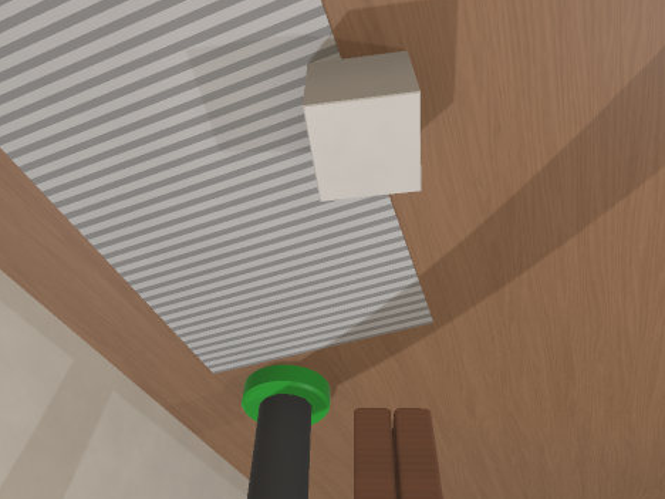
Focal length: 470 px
I'm wondering how far the spot at pixel (321, 307) is from the cube at (364, 125). Report lengths in cm. 20.5 cm
Estimate the distance between the camera and the spot at pixel (256, 310). Report lengths in cm. 40.9 cm
Tell me how far into the scene the cube at (364, 125) sits, measured from the camera. Report lengths in cm. 23.6 cm
How distant is the spot at pixel (408, 3) from the spot at pixel (9, 489)? Report lengths in cm. 63.3 cm
The spot at pixel (482, 263) — depth? Report lengths in cm. 37.4 cm
Which is nearer to the camera, would you say: the spot at pixel (321, 307) or the spot at pixel (9, 489)? The spot at pixel (321, 307)
What is the distance between the camera and the spot at pixel (17, 64)? Report lengths in cm. 27.5 cm
please estimate depth for the spot at pixel (466, 240)
Report lengths in cm. 35.9 cm
